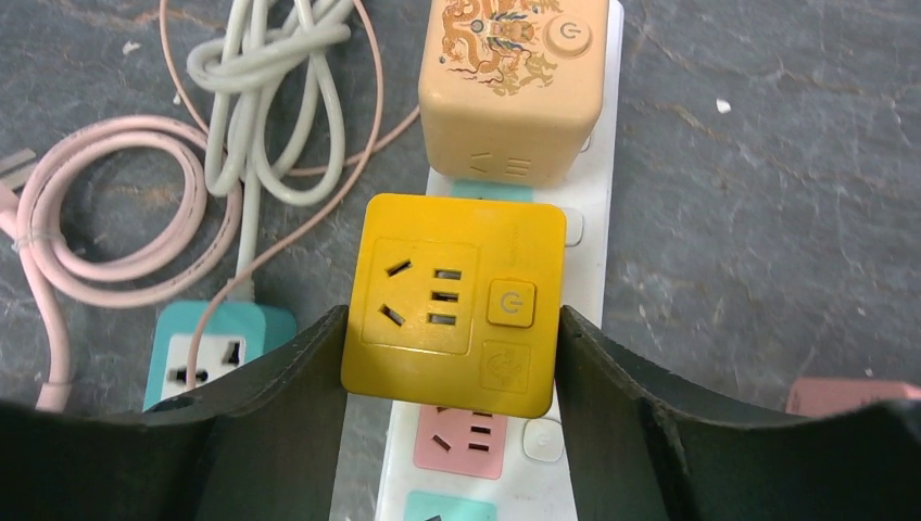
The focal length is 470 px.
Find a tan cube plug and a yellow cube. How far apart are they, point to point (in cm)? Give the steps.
Tan cube plug: at (513, 81), depth ≈ 13.9 cm
Yellow cube: at (454, 304), depth ≈ 12.9 cm
Difference across the image ≈ 6.7 cm
Depth difference = 13.9 − 12.9 = 1.0 cm
Total distance = √(difference across the image² + depth difference²) = √(6.7² + 1.0²) = 6.8 cm
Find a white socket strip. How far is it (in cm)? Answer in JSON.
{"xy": [592, 250], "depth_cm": 18.9}
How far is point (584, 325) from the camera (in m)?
0.124
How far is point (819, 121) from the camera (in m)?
0.226
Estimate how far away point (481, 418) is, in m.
0.178
